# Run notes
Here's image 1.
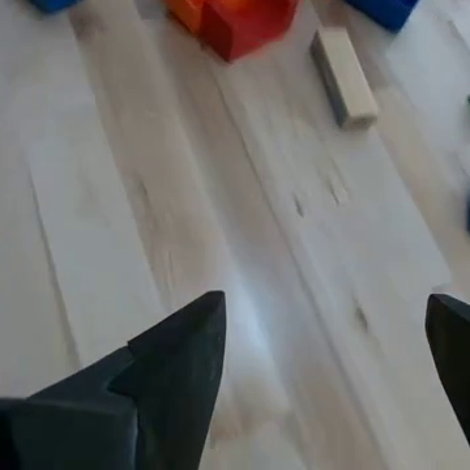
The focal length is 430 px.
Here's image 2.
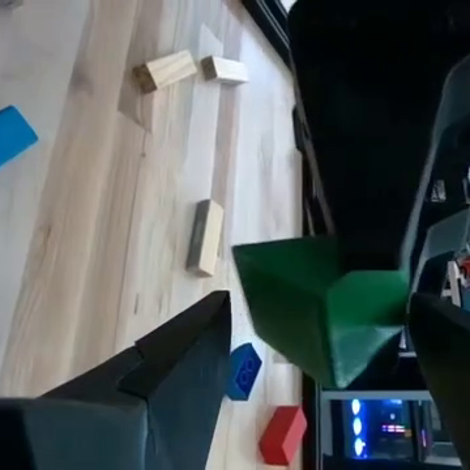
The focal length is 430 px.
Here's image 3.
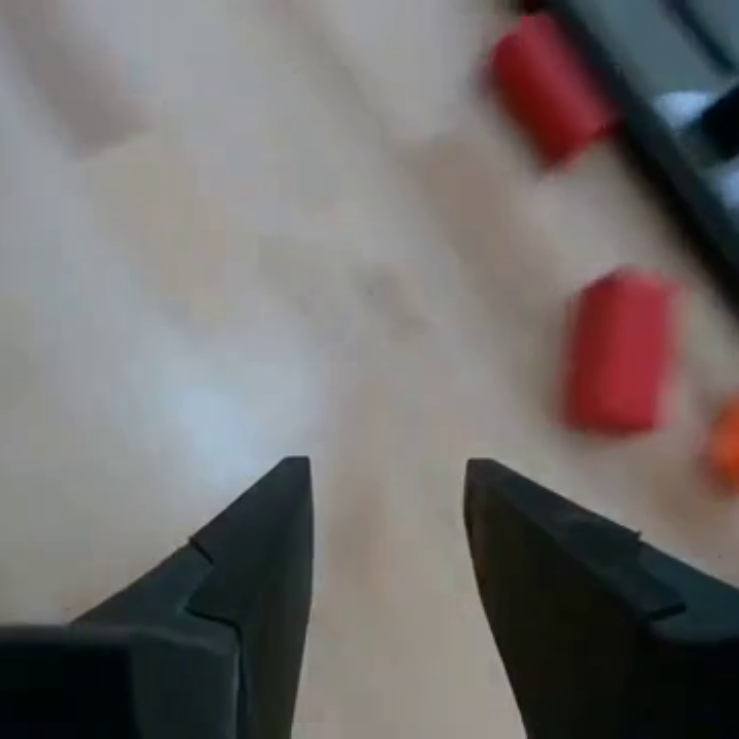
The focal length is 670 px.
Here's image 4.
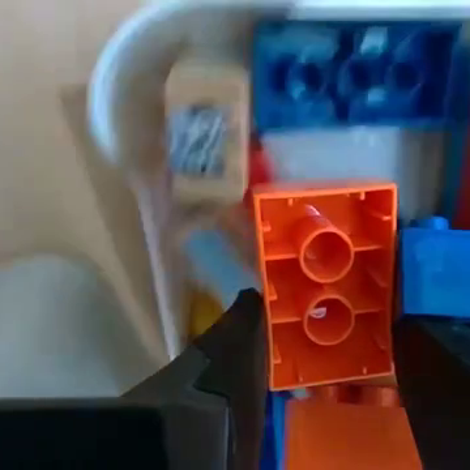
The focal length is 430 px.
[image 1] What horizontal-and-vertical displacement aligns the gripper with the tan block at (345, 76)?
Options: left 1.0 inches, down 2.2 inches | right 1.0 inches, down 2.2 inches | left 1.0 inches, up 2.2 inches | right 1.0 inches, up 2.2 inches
right 1.0 inches, up 2.2 inches
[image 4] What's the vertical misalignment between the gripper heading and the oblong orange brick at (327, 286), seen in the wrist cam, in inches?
Up 0.4 inches
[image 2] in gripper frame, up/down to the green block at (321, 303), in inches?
Up 0.5 inches
